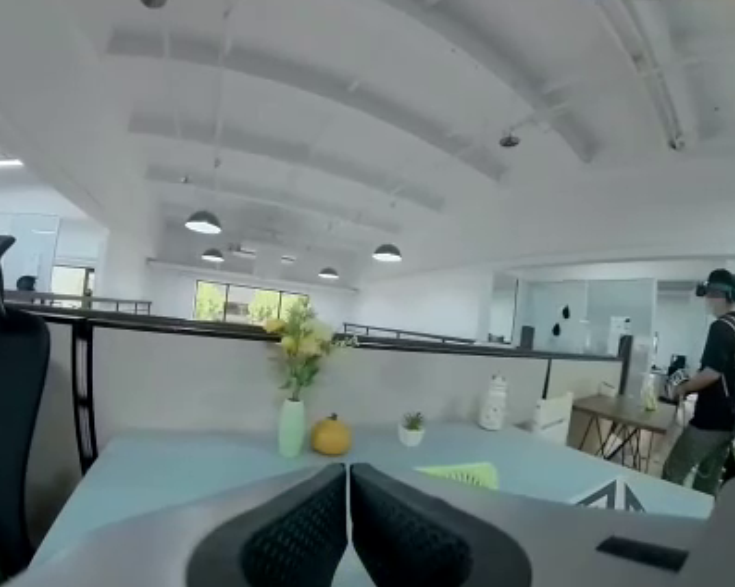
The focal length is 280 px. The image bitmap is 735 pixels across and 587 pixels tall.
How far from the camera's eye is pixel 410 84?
2805mm

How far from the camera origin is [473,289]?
4835 mm

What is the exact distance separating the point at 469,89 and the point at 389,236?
12.157 feet

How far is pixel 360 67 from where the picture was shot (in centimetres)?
261.4

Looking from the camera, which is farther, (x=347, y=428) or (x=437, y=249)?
(x=437, y=249)

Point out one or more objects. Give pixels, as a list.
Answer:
- fan [463,476]

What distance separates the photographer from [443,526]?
0.056 metres

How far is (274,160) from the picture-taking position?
392.4 centimetres

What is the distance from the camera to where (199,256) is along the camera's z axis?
5.275 metres

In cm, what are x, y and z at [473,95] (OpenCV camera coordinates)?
(120.1, -223.8, 277.7)

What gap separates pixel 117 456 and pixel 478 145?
14.909 ft

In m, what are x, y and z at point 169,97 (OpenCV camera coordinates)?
(-2.282, -2.440, 2.551)

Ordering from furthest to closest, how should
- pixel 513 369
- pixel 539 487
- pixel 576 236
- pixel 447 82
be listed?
pixel 576 236 > pixel 447 82 > pixel 513 369 > pixel 539 487

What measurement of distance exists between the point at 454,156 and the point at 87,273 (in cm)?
597.9

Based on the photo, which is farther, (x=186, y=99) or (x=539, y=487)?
(x=186, y=99)

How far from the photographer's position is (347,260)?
6.350 metres

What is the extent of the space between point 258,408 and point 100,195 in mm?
4398

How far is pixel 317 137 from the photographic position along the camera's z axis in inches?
147.48
